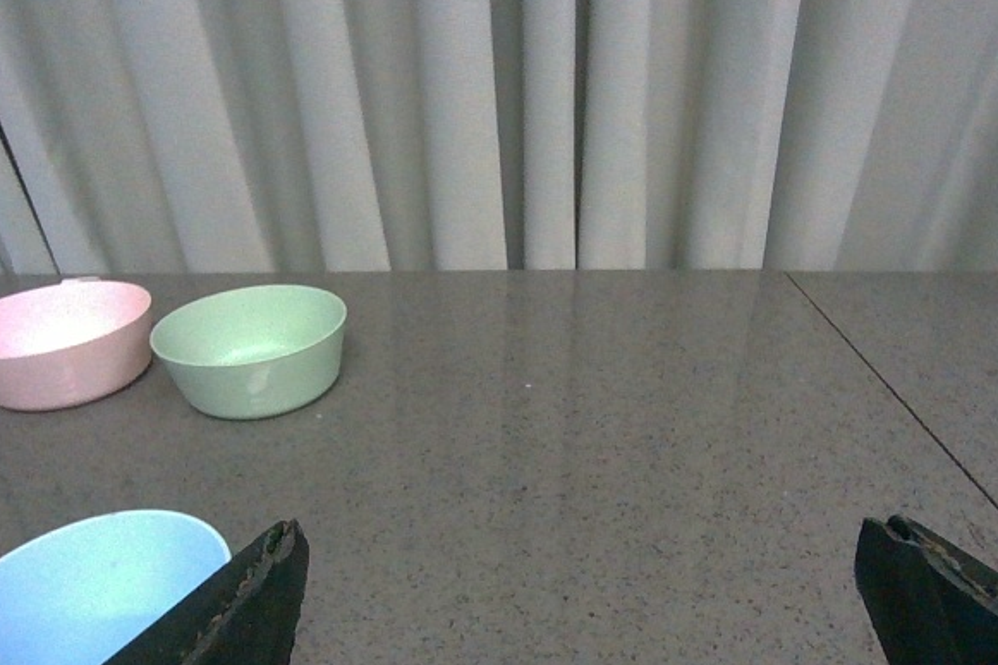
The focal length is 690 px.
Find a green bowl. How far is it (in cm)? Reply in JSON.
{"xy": [225, 351], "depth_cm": 46.8}
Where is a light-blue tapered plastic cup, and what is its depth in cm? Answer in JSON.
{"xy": [69, 597], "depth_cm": 21.8}
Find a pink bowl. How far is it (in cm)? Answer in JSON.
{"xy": [91, 320], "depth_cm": 48.0}
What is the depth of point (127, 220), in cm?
61.5
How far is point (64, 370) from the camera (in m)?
0.402
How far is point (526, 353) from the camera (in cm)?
48.1
